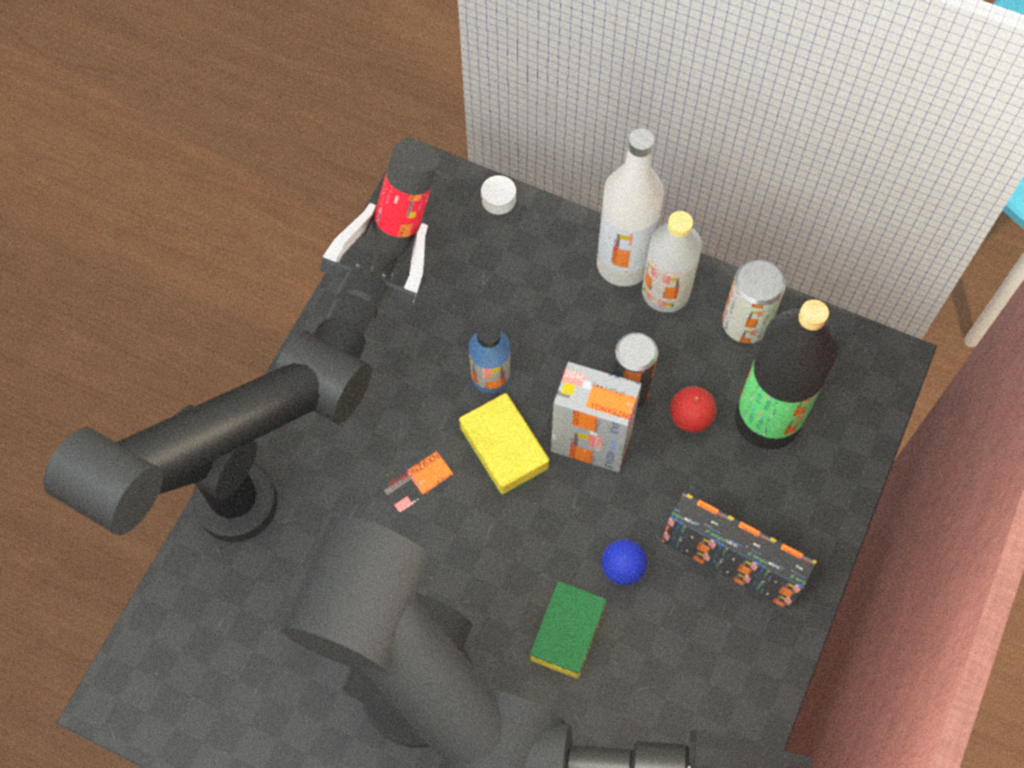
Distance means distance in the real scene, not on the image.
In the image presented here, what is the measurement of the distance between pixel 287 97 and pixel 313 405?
5.637 ft

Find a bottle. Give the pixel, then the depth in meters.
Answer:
[402,202], 1.690 meters

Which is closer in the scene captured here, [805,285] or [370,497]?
[370,497]

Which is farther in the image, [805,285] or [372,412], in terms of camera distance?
[805,285]

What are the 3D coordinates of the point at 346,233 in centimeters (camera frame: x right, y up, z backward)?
(-21.1, 19.2, -169.5)

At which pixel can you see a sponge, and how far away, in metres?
[504, 444], 1.720 metres

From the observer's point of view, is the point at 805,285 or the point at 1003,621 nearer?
the point at 1003,621

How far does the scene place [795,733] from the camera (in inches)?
77.41

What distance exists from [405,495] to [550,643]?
275 mm

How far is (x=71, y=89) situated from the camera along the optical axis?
3079mm

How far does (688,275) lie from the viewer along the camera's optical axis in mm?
1755

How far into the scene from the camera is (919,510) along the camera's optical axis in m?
1.68

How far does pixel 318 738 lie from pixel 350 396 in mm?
421

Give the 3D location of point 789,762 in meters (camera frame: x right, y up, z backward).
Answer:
(0.266, -0.363, -1.278)

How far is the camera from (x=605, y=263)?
182.4 centimetres

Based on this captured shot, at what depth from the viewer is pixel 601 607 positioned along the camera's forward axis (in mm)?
1638

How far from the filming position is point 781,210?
2062 mm

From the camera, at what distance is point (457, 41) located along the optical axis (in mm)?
3127

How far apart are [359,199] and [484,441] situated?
53.37 inches
